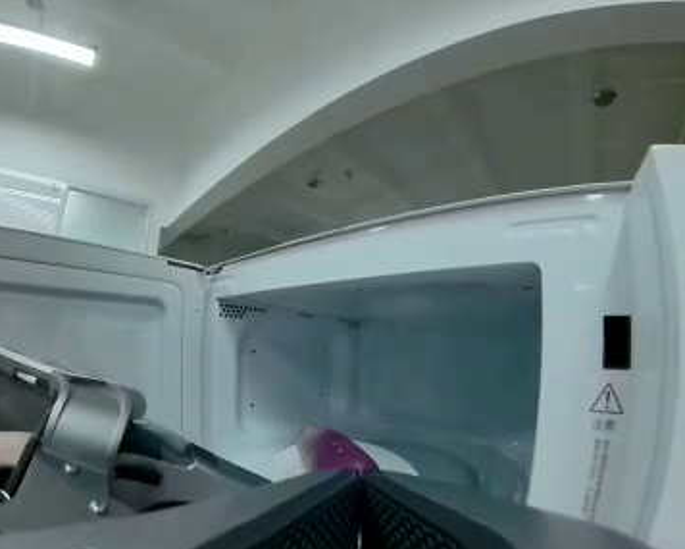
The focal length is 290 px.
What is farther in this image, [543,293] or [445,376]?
[445,376]

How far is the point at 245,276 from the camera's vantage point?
0.260m

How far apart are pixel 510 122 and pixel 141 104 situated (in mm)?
3767

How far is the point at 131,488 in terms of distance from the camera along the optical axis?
0.305ft

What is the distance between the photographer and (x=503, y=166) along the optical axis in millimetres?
3322

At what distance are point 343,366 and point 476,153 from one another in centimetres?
353.2

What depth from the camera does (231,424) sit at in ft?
0.898

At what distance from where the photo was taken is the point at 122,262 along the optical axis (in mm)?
225

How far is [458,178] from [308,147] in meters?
2.634

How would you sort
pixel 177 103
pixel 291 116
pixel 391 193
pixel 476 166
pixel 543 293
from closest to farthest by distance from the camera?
pixel 543 293
pixel 291 116
pixel 177 103
pixel 476 166
pixel 391 193

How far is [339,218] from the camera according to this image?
194.83 inches

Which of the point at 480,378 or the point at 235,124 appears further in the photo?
the point at 235,124

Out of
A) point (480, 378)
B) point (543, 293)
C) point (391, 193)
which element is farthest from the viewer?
point (391, 193)

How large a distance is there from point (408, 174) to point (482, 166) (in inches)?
36.58

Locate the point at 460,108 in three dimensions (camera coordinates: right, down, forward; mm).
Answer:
(1102, -1648, 2603)

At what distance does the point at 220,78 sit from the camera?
8.350 ft

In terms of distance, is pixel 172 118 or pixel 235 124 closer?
pixel 235 124

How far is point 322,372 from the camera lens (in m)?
0.416

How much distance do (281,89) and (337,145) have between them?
4.425 feet

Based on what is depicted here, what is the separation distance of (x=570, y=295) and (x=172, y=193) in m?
3.629

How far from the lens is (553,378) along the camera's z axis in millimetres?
102

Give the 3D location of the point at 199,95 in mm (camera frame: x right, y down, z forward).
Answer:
(-1464, -1877, 2737)

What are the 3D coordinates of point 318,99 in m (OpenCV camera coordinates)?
(-0.140, -0.969, 1.546)
